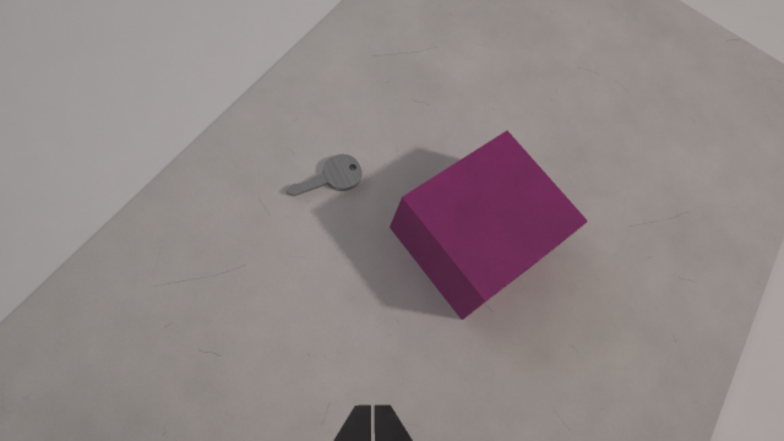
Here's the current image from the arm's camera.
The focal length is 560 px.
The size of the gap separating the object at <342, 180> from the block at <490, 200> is 3 centimeters.
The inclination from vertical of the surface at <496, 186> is 90°.
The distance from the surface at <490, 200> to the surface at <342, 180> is 8 centimeters.
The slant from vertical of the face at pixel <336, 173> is 90°.
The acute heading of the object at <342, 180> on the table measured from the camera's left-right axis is 26°.
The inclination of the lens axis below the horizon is 65°.
